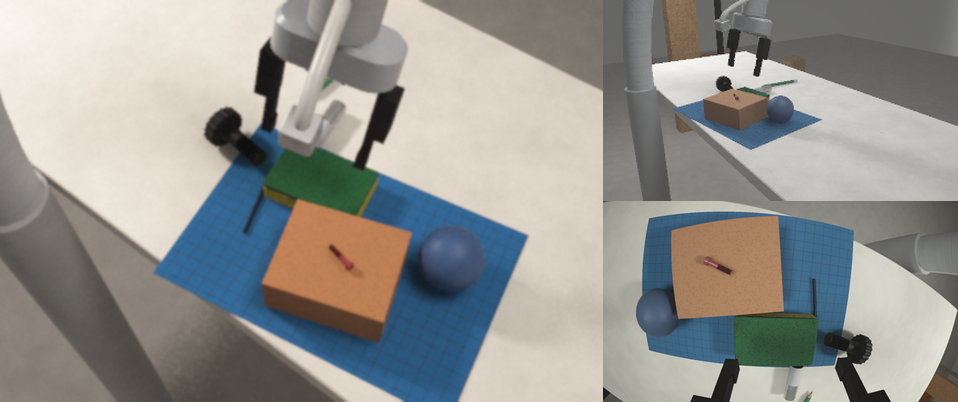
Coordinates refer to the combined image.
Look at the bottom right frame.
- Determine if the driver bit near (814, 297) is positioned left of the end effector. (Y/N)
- N
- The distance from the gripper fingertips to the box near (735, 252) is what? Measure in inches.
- approx. 5 inches
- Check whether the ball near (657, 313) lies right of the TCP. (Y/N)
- N
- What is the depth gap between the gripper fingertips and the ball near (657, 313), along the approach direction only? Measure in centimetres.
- approx. 3 centimetres
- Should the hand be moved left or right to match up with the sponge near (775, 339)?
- left
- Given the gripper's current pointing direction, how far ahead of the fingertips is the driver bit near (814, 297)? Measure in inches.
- approx. 4 inches
